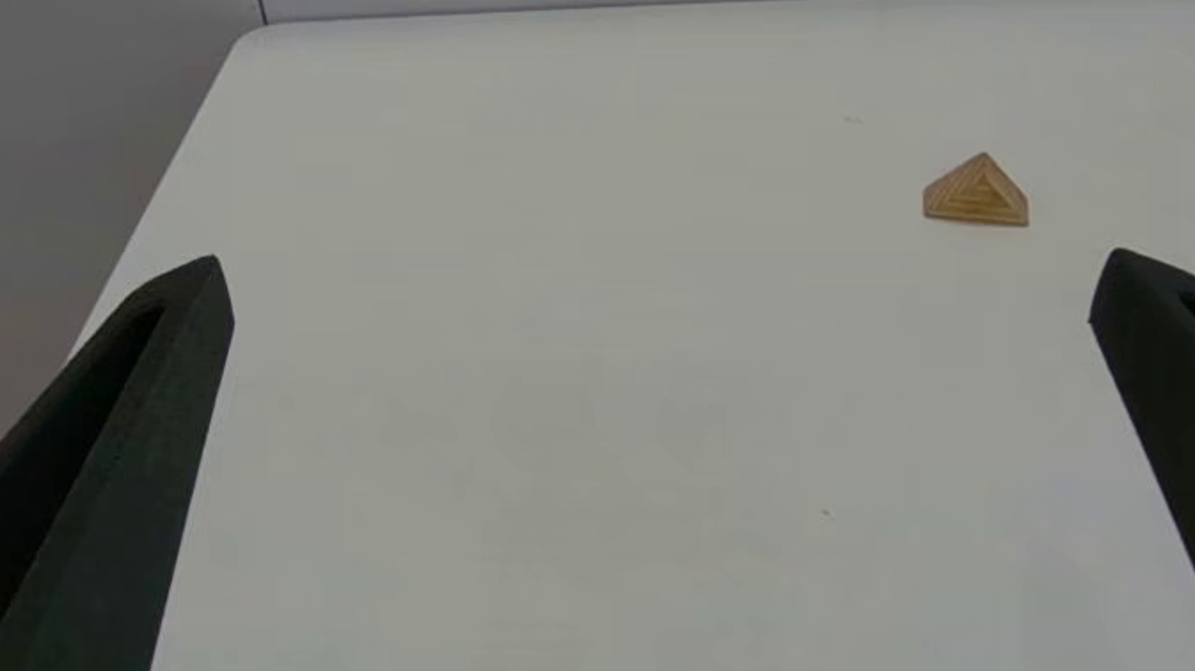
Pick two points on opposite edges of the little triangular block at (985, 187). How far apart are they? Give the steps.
True size ≈ 4.1 cm
Opposite edges: (930, 184), (1020, 190)
Apparent size = sqrt((1020 - 930)^2 + (190 - 184)^2) = 90 px
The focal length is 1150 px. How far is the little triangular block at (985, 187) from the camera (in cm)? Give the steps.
Depth = focal length * true size / apparent size = 1150 * 4.1 / 90 = 52.4 cm
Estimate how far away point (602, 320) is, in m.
0.497
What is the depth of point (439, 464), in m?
0.436
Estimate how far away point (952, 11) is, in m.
0.706
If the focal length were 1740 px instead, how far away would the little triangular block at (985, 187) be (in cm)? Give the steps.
Depth = focal length * true size / apparent size = 1740 * 4.1 / 90 = 79.3 cm
